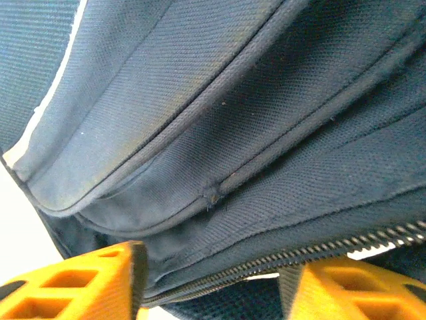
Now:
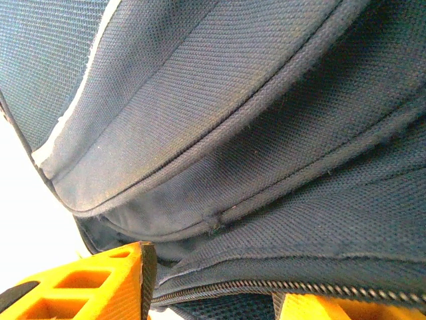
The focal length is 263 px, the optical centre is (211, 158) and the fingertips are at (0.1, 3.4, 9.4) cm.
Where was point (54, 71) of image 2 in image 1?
[28, 57]
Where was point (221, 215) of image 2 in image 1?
[219, 185]
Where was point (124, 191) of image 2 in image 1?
[115, 169]
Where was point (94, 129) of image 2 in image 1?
[78, 112]
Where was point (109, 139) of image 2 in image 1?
[94, 121]
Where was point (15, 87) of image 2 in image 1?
out of view
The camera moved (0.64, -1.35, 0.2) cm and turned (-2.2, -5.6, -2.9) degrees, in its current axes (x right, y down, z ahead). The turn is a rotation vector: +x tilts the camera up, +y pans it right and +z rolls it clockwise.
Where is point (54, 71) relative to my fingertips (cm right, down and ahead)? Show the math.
Match in image 1: (28, 57)
Lens distortion: small
With the camera's turn undone = (28, 57) rotated by (2.2, 5.6, 2.9) degrees = (67, 43)
Shift in y = 43 − 71 = -28 px
Pixels from centre = 43 − 158 = -115 px
Depth = (focal length × move down − pixels from centre × move ahead) ÷ shift = (263 × (-1.35) − (-115) × 0.2) ÷ (-28) = (-355.05 − (-23)) ÷ (-28) = -332.05 ÷ (-28) = 11.9 cm
Right of the camera = (x − centre x) × depth ÷ focal length = (54 − 211) × 11.9 ÷ 263 = -7.1 cm
Down from the camera = (y − centre y) × depth ÷ focal length = (71 − 158) × 11.9 ÷ 263 = -3.9 cm
From the fingertips = (right, down, depth) − fingertips = (-7.1, -3.9, 11.9) − (0.1, 3.4, 9.4) = (-7.2, -7.3, 2.5) cm
Would the fingertips close on that exact spot? no
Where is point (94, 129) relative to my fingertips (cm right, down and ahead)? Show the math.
Match in image 1: (78, 112)
Lens distortion: small
With the camera's turn undone = (78, 112) rotated by (2.2, 5.6, 2.9) degrees = (111, 98)
Shift in y = 98 − 129 = -31 px
Pixels from centre = 98 − 158 = -60 px
Depth = (focal length × move down − pixels from centre × move ahead) ÷ shift = (263 × (-1.35) − (-60) × 0.2) ÷ (-31) = (-355.05 − (-12)) ÷ (-31) = -343.05 ÷ (-31) = 11.1 cm
Right of the camera = (x − centre x) × depth ÷ focal length = (94 − 211) × 11.1 ÷ 263 = -4.9 cm
Down from the camera = (y − centre y) × depth ÷ focal length = (129 − 158) × 11.1 ÷ 263 = -1.2 cm
From the fingertips = (right, down, depth) − fingertips = (-4.9, -1.2, 11.1) − (0.1, 3.4, 9.4) = (-5.0, -4.6, 1.7) cm
Would the fingertips close on that exact spot? no
